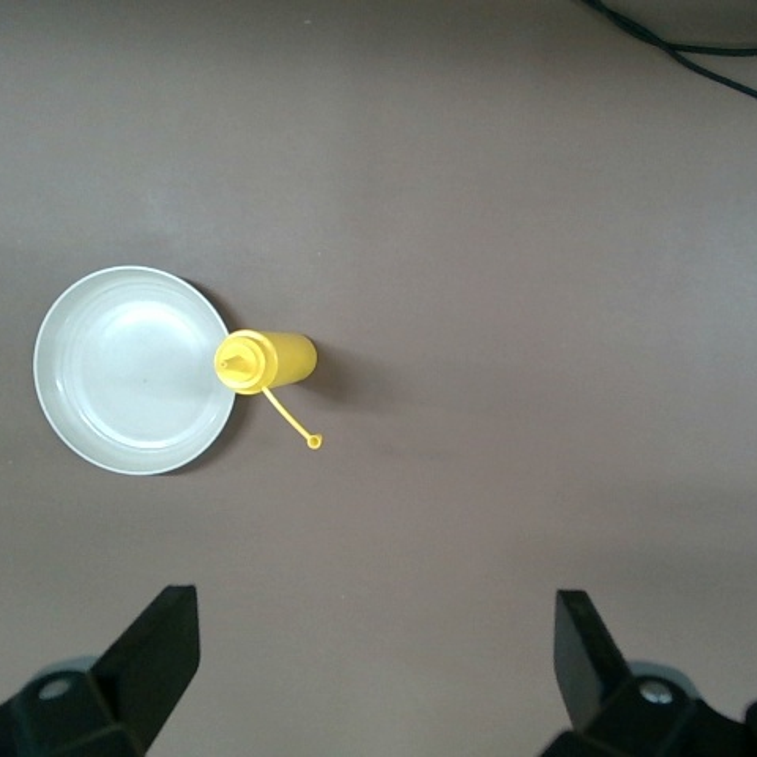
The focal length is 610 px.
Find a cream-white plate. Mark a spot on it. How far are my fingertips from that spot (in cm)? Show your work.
Where the fingertips would meet: pixel (381, 603), depth ≈ 16.4 cm
Cream-white plate: pixel (131, 393), depth ≈ 59.3 cm
Forward = object depth - fingertip depth = 59.3 - 16.4 = 42.9 cm
Right of the fingertips ≈ -27.2 cm
Down from the fingertips ≈ -4.8 cm
Total distance = √(forward² + right² + down²) = √(42.9² + (-27.2)² + (-4.8)²) = 51.0 cm
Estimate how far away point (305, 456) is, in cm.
59.6
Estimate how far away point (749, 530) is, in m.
0.577
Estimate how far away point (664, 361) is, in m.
0.569
